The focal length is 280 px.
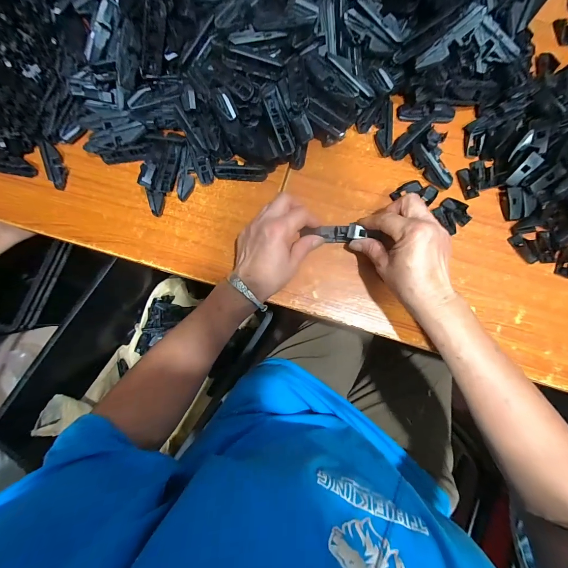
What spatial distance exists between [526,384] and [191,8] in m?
0.532

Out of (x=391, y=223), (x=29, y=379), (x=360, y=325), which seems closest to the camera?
(x=391, y=223)

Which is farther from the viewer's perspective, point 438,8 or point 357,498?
point 438,8

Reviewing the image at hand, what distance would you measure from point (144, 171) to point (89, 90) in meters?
0.140

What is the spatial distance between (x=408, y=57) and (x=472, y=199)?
0.196 metres

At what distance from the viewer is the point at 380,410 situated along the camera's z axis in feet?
1.562

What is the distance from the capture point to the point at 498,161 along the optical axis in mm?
376

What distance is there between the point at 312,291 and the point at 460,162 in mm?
270

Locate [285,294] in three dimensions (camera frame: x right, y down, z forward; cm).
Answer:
(0.2, 1.4, 36.6)

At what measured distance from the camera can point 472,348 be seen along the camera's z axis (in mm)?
270

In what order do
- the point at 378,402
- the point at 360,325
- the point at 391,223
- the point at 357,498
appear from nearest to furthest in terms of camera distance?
the point at 357,498, the point at 391,223, the point at 360,325, the point at 378,402

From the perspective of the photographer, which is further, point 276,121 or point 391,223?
point 276,121

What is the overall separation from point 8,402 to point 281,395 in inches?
27.02

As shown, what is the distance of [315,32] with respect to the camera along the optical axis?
0.334 meters

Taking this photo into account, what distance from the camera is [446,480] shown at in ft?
1.438

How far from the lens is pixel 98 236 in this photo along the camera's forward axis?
395 millimetres

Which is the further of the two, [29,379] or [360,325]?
[29,379]

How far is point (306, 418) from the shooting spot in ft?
1.316

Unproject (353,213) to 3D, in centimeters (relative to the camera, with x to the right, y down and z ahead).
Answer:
(9.3, -9.4, 37.6)

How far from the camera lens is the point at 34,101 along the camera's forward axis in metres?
0.407

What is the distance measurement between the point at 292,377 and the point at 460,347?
228mm

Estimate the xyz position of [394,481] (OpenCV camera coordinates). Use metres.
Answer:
(0.110, 0.197, 0.280)

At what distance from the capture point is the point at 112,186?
40.6cm
